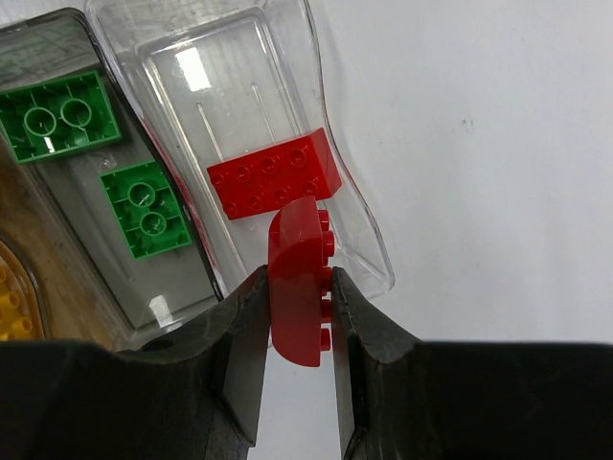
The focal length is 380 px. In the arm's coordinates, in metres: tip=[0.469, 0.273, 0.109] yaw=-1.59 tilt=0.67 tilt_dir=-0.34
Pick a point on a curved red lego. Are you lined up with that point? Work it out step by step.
Curved red lego: pixel (296, 296)
Spot straight below the gripper: (300, 275)
Gap right in the image ~ -0.004 m
Gap up in the image ~ -0.003 m
Image right, in the arm's axes = (cos(yaw), sin(yaw)) = (cos(-1.59), sin(-1.59)) = (-0.019, -1.000)
Image up, in the arm's axes = (-sin(yaw), cos(yaw)) = (1.000, -0.019)
Move = gap right * image right + gap up * image up = -0.004 * (-0.019, -1.000) + (-0.003) * (1.000, -0.019) = (-0.003, 0.004) m
Target = tip + move = (0.469, 0.273) + (-0.003, 0.004) = (0.466, 0.277) m
Length of the move = sqrt((-0.003)**2 + 0.004**2) = 0.005 m
Lined up (within 0.02 m)? 0.005 < 0.02, so yes
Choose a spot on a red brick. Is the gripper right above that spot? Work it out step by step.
Red brick: pixel (273, 175)
Spot straight below the gripper: (300, 275)
Gap right in the image ~ -0.004 m
Gap up in the image ~ 0.034 m
Image right, in the arm's axes = (cos(yaw), sin(yaw)) = (cos(-1.59), sin(-1.59)) = (-0.019, -1.000)
Image up, in the arm's axes = (-sin(yaw), cos(yaw)) = (1.000, -0.019)
Move = gap right * image right + gap up * image up = -0.004 * (-0.019, -1.000) + 0.034 * (1.000, -0.019) = (0.034, 0.003) m
Target = tip + move = (0.469, 0.273) + (0.034, 0.003) = (0.503, 0.276) m
Length of the move = sqrt(0.034**2 + 0.003**2) = 0.034 m
Lined up (within 0.02 m)? 0.034 >= 0.02, so no
